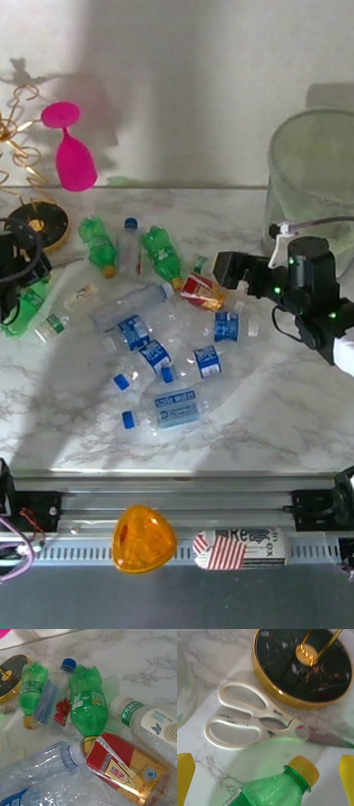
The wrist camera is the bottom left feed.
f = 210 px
How far to the side of the end effector does the red-labelled bottle at x=124, y=771 lie, in metres?
Approximately 0.057 metres to the right.
